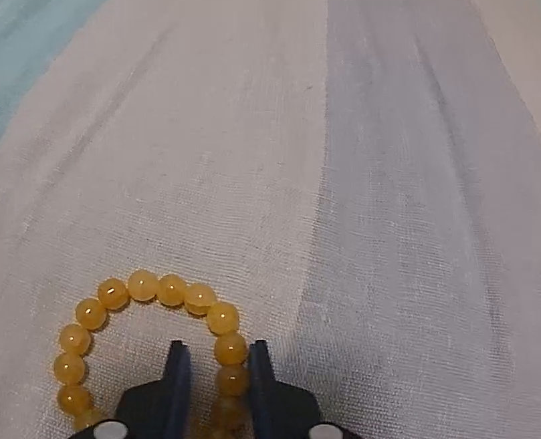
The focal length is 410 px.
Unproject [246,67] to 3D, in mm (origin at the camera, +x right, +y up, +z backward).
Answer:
(-11, 77, -199)

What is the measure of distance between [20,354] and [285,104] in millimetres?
150

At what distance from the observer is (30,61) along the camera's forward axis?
190 millimetres

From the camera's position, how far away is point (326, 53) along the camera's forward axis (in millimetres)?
217

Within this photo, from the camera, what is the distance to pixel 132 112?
17.1 centimetres

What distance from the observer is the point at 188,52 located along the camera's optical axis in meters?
0.202

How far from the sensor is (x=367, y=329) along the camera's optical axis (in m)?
0.131

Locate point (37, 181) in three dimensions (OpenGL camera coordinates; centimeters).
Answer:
(-9.2, 1.7, -14.5)

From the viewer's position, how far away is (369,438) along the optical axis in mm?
112

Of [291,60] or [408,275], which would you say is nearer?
[408,275]

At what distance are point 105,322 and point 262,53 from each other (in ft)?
0.516

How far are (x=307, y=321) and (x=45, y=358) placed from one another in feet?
0.280

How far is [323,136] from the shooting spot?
0.177 m

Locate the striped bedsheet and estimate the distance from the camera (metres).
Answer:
(412,154), 0.181 metres

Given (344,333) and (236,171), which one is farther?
(236,171)

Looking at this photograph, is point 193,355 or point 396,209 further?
point 396,209

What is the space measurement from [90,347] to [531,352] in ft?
0.534

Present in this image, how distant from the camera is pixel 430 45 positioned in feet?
0.808
